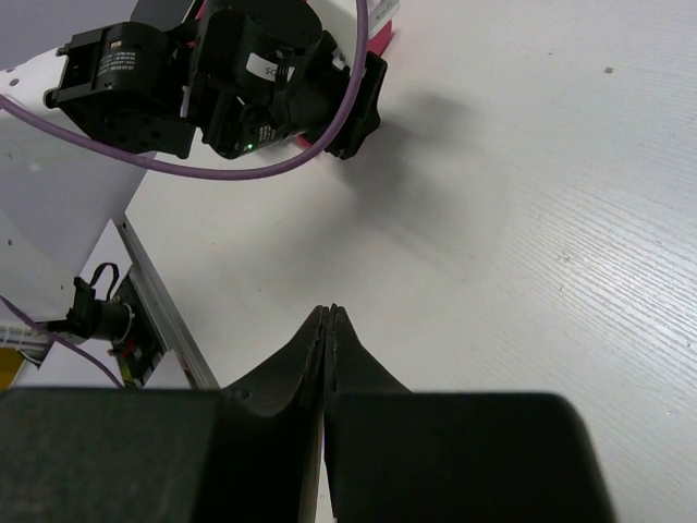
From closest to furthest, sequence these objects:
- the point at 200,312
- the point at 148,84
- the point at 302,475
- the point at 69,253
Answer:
the point at 302,475 → the point at 148,84 → the point at 200,312 → the point at 69,253

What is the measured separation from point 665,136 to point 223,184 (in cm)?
54.6

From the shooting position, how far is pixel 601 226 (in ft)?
1.007

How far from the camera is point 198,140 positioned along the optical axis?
0.741 m

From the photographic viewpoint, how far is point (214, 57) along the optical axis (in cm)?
26.1

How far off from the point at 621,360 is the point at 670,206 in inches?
4.28

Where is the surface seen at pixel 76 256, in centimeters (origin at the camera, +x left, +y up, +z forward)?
(57.5, 2.4, 89.3)

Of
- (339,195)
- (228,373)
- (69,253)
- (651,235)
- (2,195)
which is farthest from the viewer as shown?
(69,253)

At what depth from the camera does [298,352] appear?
0.330 feet

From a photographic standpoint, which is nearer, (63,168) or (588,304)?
(588,304)

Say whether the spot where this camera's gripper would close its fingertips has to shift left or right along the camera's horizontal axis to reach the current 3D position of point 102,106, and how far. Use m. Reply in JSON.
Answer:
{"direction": "left", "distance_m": 0.151}

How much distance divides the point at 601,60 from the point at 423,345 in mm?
275

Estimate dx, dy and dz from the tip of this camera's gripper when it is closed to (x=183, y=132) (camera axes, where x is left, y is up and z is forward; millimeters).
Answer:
(109, 111, 147)

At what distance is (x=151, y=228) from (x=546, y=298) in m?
0.683

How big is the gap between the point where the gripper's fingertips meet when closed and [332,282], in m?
0.306

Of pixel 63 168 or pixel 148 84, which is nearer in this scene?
pixel 148 84

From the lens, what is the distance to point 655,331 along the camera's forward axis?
0.271 m

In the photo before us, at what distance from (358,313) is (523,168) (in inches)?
7.84

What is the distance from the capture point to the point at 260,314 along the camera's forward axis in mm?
514

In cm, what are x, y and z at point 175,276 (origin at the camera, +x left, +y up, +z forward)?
(27.1, -1.3, 66.7)

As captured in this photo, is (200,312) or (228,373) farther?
(200,312)

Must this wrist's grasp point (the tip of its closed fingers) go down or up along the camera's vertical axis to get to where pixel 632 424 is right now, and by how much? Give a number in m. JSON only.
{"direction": "down", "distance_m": 0.082}

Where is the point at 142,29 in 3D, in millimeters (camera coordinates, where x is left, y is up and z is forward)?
(133, 154, 272)

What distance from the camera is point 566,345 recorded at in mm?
300

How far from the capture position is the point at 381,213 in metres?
0.440

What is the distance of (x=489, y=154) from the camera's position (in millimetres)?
380

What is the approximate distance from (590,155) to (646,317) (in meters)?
0.129
